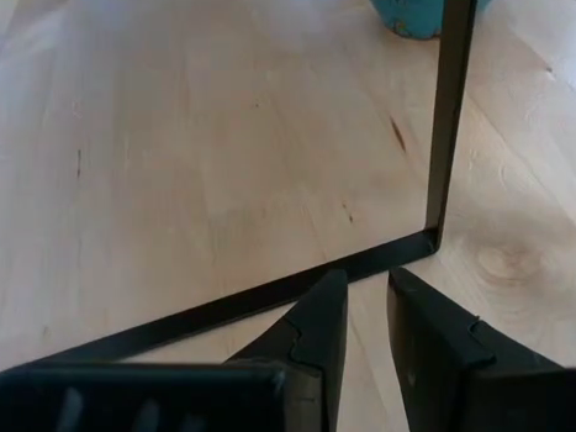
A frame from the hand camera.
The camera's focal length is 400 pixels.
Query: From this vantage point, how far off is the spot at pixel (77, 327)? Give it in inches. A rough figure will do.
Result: 7 in
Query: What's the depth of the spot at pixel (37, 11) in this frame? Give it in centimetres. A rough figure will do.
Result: 36 cm
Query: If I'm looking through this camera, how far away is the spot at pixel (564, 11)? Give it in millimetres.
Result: 215 mm
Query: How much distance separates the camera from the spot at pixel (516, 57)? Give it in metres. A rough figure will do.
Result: 0.20 m
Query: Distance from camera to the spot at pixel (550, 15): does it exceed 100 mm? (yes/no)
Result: yes
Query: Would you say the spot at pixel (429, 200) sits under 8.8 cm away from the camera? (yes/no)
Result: no
